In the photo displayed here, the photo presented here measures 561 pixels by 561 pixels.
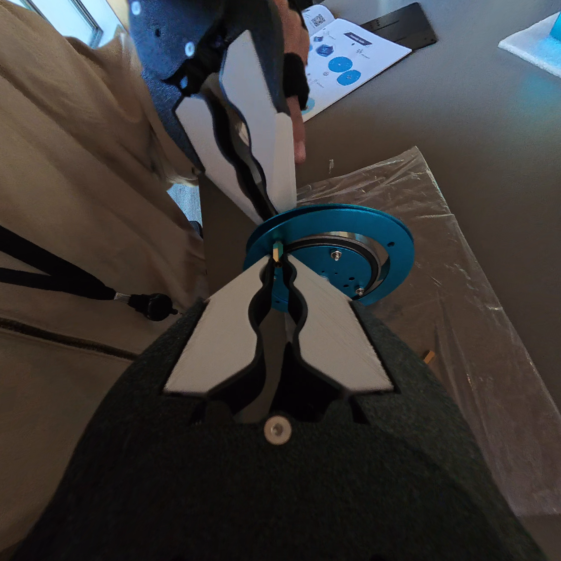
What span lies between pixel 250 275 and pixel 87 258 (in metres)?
0.219

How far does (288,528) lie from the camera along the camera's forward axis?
3.9 cm

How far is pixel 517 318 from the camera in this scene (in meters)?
0.176

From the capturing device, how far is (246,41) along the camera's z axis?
11.8 cm

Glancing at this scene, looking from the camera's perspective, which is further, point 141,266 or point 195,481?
point 141,266

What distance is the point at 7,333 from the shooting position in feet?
0.572

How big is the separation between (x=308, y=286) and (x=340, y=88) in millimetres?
393

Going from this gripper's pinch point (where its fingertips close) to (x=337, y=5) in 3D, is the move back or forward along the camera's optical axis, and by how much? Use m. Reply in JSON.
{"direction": "forward", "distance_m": 0.313}

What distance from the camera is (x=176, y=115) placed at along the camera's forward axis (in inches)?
5.94

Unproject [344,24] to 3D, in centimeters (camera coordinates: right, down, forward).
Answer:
(11.3, -45.5, 41.8)

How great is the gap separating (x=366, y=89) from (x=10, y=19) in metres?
0.385

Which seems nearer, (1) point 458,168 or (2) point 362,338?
(2) point 362,338

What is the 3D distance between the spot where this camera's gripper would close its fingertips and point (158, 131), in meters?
0.274

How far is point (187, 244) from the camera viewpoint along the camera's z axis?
36.5cm

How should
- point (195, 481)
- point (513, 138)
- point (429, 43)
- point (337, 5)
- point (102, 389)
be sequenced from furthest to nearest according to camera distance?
point (337, 5) → point (429, 43) → point (513, 138) → point (102, 389) → point (195, 481)

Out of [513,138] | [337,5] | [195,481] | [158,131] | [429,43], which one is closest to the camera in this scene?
[195,481]

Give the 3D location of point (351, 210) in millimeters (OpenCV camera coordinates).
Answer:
(38, -38, 127)

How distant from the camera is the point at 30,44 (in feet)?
0.714

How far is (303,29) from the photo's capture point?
0.579 feet

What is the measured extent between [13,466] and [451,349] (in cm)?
31.2

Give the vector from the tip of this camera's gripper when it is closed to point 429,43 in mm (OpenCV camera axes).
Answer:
(211, -319, 180)

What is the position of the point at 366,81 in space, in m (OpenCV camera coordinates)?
(0.125, -0.291, 0.343)

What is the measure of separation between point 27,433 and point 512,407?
328mm

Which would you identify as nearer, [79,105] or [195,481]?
[195,481]

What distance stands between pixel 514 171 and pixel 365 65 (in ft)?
0.909

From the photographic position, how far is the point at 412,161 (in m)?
0.262

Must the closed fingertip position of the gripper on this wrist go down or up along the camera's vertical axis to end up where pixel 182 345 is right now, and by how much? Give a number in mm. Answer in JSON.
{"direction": "down", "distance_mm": 36}
